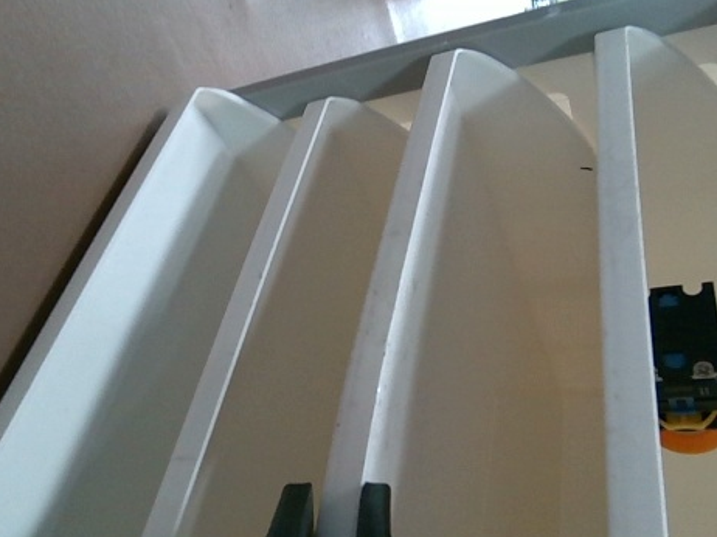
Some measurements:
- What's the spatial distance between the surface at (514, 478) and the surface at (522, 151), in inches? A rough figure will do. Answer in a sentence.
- The surface at (514, 478) and the surface at (522, 151) sit about 5 in from each other.
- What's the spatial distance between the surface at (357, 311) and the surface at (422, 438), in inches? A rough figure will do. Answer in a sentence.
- The surface at (357, 311) and the surface at (422, 438) sit about 3 in from each other.
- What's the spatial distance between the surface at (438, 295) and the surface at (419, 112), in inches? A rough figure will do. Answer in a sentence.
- The surface at (438, 295) and the surface at (419, 112) sit about 3 in from each other.
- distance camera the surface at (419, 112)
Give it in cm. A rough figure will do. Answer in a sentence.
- Measured from the camera, the surface at (419, 112) is 23 cm away.
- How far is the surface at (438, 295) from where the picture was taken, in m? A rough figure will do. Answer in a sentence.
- The range from the camera to the surface at (438, 295) is 0.21 m.
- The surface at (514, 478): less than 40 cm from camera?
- yes
